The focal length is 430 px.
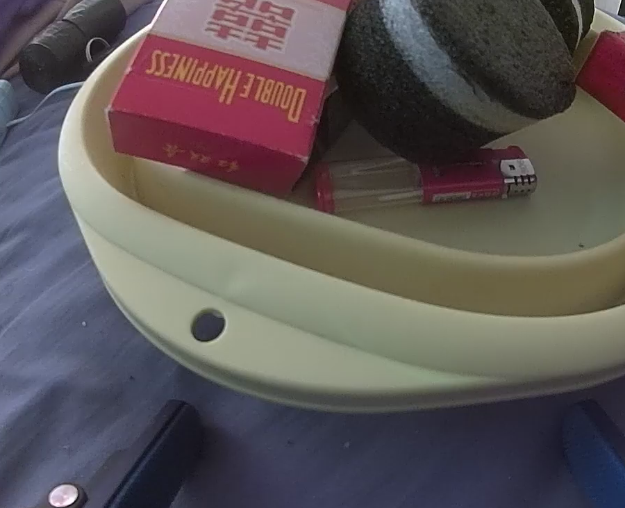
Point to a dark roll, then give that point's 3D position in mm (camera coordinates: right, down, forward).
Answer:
[72, 34], at (-158, -140, 215)

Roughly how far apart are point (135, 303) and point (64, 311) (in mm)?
66

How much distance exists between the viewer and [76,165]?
10.7 cm

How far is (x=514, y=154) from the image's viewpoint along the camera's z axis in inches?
5.43

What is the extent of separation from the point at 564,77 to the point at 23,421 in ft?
0.640

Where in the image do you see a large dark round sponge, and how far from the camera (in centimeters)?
[454,56], 8.7 centimeters

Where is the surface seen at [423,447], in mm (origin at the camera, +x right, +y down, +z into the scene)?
(28, 51, 102)

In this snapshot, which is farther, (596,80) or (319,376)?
(596,80)

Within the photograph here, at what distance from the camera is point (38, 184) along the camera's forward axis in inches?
6.63

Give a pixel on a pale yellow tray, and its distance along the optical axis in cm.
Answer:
[356, 340], 7.5 cm

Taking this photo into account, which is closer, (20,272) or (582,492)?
(582,492)

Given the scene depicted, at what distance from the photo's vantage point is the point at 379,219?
0.442 feet

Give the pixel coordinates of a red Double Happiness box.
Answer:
[239,56]

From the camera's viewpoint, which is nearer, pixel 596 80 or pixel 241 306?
pixel 241 306

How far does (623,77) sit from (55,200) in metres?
0.213

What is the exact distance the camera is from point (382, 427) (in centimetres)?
10.7

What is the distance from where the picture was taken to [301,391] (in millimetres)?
74

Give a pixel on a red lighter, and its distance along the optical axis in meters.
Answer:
(426, 184), 0.135 meters

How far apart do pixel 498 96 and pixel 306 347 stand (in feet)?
0.233

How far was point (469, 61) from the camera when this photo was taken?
0.086 meters

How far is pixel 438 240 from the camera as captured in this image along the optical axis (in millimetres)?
130

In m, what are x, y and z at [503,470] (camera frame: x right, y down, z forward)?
(0.049, 0.057, 0.094)
